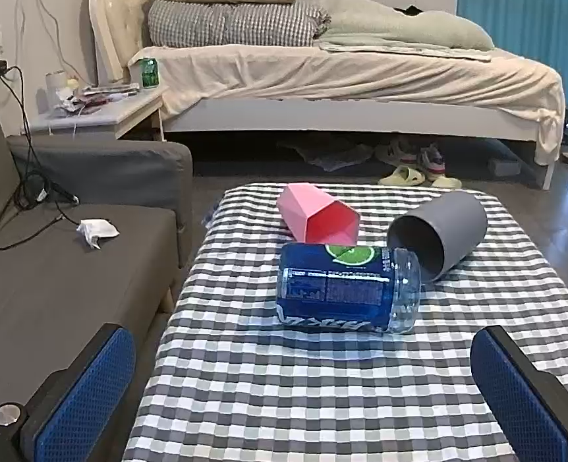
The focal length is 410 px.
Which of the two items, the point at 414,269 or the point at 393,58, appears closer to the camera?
the point at 414,269

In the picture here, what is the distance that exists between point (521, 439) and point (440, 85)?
67.33 inches

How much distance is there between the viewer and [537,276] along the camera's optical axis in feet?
1.241

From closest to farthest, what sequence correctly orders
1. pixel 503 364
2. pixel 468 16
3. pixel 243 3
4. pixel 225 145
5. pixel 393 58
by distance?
pixel 503 364, pixel 393 58, pixel 243 3, pixel 225 145, pixel 468 16

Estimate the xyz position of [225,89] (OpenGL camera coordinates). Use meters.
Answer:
(-0.249, 0.588, -1.620)

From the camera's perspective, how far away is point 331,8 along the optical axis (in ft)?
6.843

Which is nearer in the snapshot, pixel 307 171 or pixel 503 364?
pixel 503 364

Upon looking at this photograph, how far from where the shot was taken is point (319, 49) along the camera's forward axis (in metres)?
1.593

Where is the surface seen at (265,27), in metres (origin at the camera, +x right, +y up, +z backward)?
(-0.088, 0.896, -1.633)

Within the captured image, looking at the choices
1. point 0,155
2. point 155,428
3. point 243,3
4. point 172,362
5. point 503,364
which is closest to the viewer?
point 503,364

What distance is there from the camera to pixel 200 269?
0.411 m

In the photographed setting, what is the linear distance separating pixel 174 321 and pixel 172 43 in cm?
169.1

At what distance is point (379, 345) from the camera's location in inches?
12.49

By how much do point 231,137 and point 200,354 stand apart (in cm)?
197.8

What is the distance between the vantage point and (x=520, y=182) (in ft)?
5.898

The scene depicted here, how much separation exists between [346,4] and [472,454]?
238.7cm

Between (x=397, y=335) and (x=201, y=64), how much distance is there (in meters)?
1.541

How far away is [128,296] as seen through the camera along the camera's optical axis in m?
0.703

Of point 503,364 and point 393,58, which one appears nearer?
point 503,364

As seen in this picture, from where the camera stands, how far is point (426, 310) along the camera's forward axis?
1.148ft

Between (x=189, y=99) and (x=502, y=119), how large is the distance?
4.474 feet

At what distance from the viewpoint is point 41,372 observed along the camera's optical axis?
1.700ft

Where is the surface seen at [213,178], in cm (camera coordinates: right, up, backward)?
(-32.4, 24.1, -184.2)
